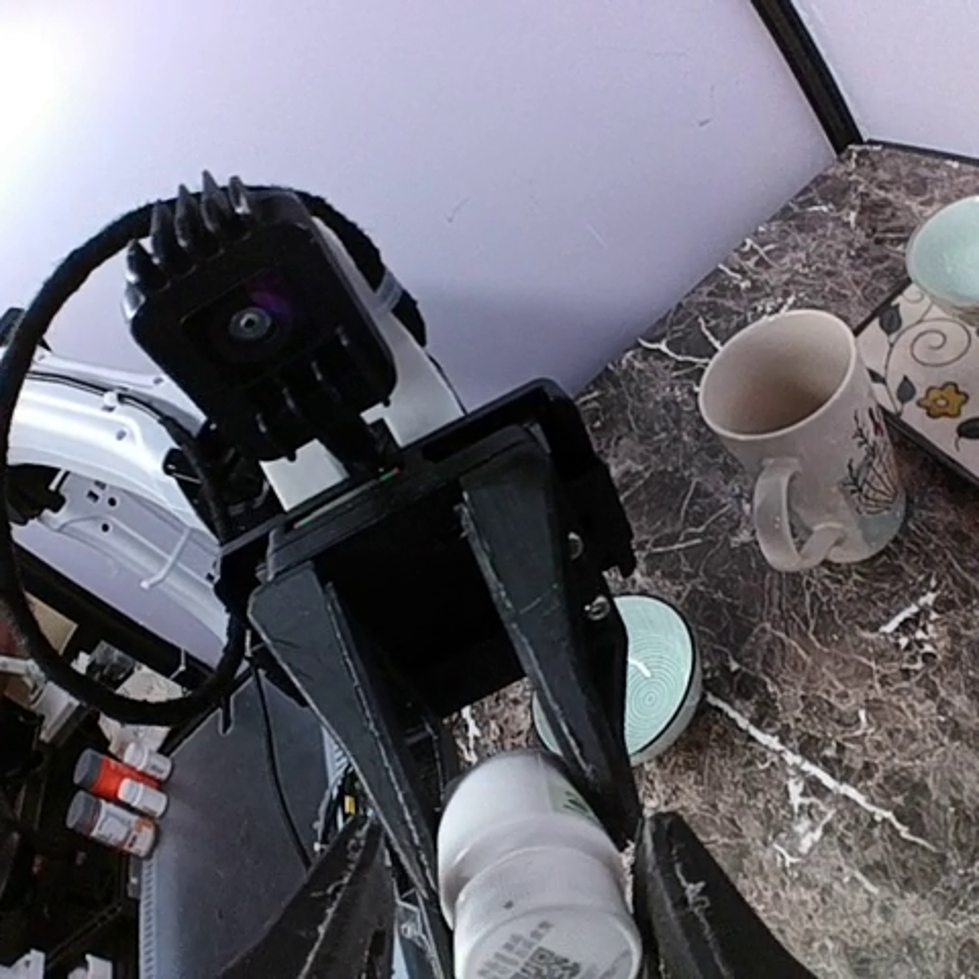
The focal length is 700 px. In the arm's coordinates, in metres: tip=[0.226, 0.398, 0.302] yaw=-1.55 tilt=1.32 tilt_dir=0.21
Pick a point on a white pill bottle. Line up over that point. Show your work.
White pill bottle: pixel (533, 871)
Where the gripper would land: (514, 846)
Gap right in the picture: about 0.005 m
Gap up in the picture: about -0.005 m
Picture right, in the arm's axes = (cos(yaw), sin(yaw)) = (cos(-1.55), sin(-1.55)) = (0.021, -1.000)
Picture up, in the arm's axes = (-sin(yaw), cos(yaw)) = (1.000, 0.021)
Move = gap right * picture right + gap up * picture up = 0.005 * (0.021, -1.000) + (-0.005) * (1.000, 0.021) = (-0.005, -0.005) m
Target = tip + move = (0.226, 0.398) + (-0.005, -0.005) = (0.221, 0.393) m
Length of the move = sqrt((-0.005)^2 + (-0.005)^2) = 0.007 m
Lined up before moving (within 0.02 m)? 0.007 < 0.02, so yes
